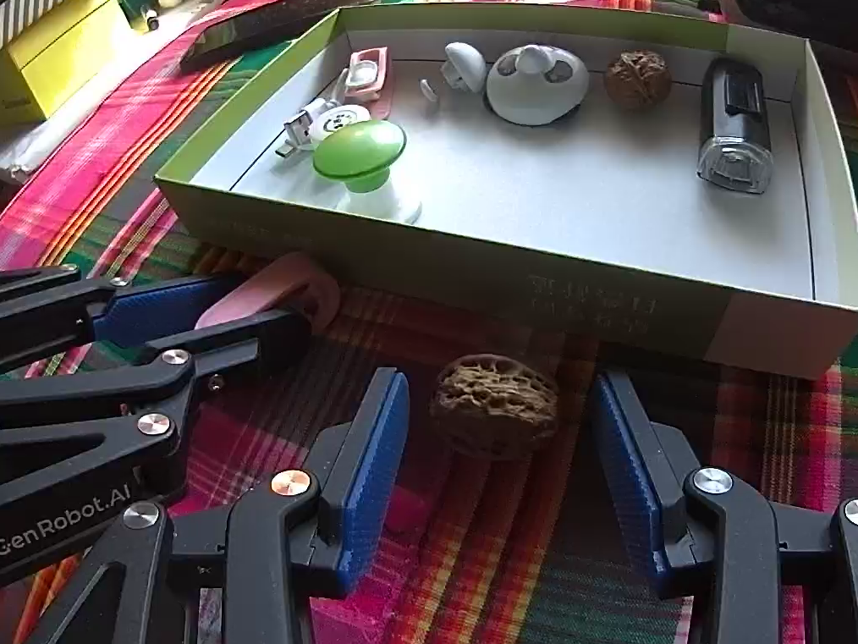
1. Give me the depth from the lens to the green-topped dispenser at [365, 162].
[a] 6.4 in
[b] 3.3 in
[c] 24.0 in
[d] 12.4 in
a
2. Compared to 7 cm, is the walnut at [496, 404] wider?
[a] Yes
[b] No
b
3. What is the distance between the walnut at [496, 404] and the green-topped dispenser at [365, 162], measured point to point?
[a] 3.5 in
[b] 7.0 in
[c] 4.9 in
a
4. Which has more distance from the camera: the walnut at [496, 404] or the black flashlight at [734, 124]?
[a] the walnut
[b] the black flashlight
b
